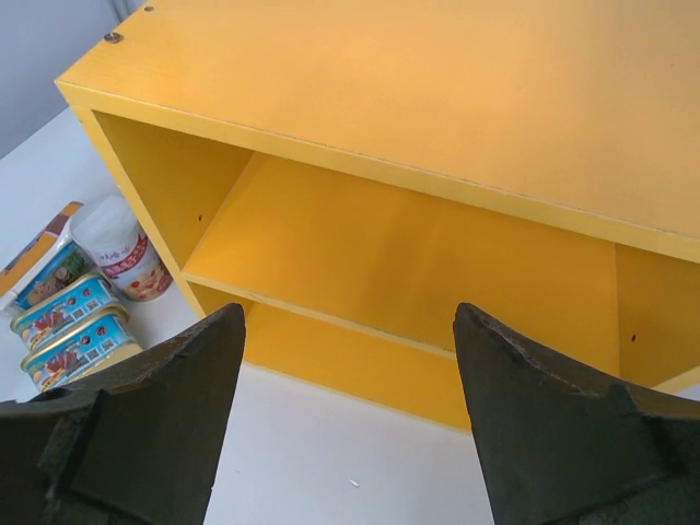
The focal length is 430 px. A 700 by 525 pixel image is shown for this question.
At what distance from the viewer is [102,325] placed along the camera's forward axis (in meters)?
0.440

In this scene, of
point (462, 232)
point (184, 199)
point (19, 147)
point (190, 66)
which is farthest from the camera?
point (19, 147)

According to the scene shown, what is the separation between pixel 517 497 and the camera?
0.094 m

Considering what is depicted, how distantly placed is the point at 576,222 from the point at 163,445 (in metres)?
0.159

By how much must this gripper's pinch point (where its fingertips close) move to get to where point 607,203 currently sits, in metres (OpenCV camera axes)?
(0.100, -0.039, 0.015)

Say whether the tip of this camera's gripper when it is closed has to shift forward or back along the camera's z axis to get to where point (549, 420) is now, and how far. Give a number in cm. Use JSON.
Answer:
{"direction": "back", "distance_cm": 7.0}

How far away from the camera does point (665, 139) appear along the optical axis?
186mm

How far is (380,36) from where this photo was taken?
0.720 ft

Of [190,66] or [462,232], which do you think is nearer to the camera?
[190,66]

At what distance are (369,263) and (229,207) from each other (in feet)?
0.417

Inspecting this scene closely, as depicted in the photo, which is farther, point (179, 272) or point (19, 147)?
point (19, 147)

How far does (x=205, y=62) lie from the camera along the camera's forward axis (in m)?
0.201

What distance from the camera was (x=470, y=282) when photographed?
1.069 ft

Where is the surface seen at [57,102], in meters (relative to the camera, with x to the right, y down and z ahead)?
(-0.523, -0.283, 0.747)

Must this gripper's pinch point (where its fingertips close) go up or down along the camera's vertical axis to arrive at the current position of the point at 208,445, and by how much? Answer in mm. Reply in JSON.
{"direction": "down", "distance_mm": 31}

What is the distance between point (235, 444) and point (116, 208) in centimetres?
27.0

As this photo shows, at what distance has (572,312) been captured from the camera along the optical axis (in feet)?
1.033

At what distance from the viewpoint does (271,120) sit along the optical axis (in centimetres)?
18.2

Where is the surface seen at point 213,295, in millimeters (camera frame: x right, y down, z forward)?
(-127, 31, 389)

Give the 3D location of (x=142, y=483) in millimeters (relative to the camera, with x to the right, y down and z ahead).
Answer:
(-37, 39, 75)

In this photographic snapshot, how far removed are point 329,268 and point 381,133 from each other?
16.2 centimetres

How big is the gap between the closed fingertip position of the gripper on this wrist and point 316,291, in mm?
169

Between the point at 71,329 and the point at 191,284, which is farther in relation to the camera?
the point at 71,329

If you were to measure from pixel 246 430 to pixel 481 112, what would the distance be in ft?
1.265

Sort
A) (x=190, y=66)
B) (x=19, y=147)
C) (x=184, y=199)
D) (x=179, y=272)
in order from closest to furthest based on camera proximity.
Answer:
(x=190, y=66) → (x=184, y=199) → (x=179, y=272) → (x=19, y=147)

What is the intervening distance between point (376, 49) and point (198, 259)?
0.202 meters

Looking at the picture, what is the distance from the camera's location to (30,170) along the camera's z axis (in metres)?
0.623
